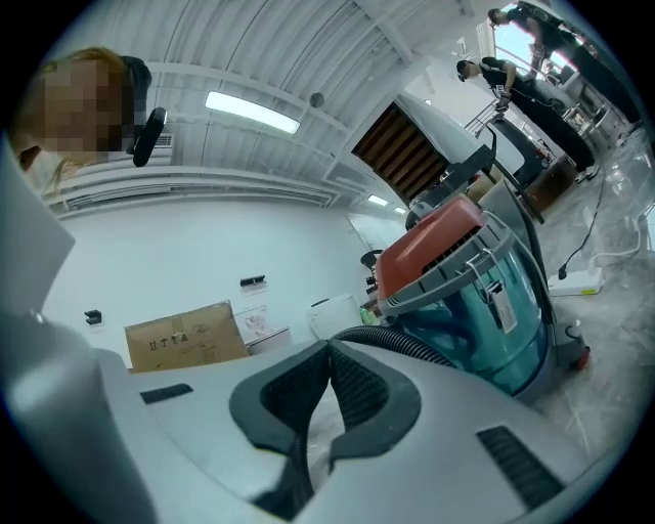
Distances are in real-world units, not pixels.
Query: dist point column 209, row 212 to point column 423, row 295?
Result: 253.7 centimetres
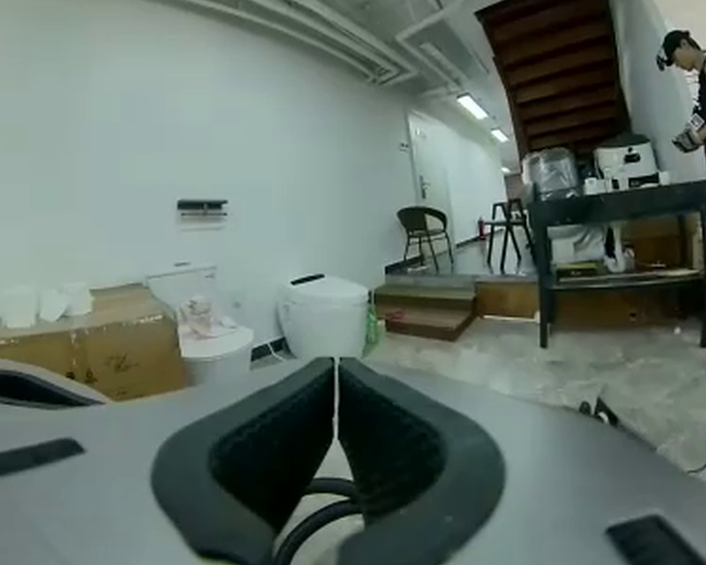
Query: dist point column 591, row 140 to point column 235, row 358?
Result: 418.8 centimetres
